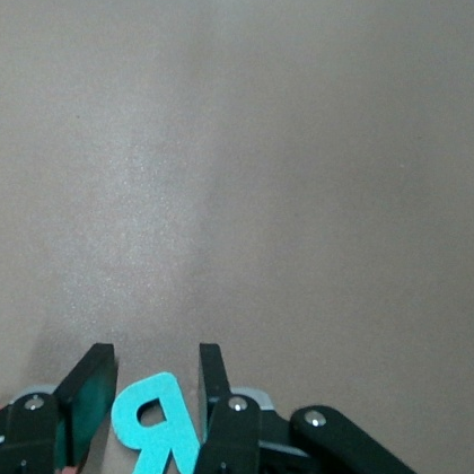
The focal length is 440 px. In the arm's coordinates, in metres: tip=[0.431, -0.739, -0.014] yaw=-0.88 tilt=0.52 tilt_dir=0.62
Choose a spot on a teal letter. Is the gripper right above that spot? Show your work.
Teal letter: pixel (173, 436)
Going straight down, the gripper lands at: (153, 383)
Gap right in the image: about 0.007 m
Gap up in the image: about -0.018 m
Image right, in the arm's axes = (cos(yaw), sin(yaw)) = (cos(-0.88), sin(-0.88)) = (0.637, -0.771)
Image up, in the arm's axes = (-sin(yaw), cos(yaw)) = (0.771, 0.637)
Move = gap right * image right + gap up * image up = 0.007 * (0.637, -0.771) + (-0.018) * (0.771, 0.637) = (-0.009, -0.017) m
Goal = tip + move = (0.431, -0.739) + (-0.009, -0.017) = (0.422, -0.756) m
Distance to move = sqrt((-0.009)^2 + (-0.017)^2) = 0.019 m
Lined up (within 0.02 m)? 0.019 < 0.02, so yes
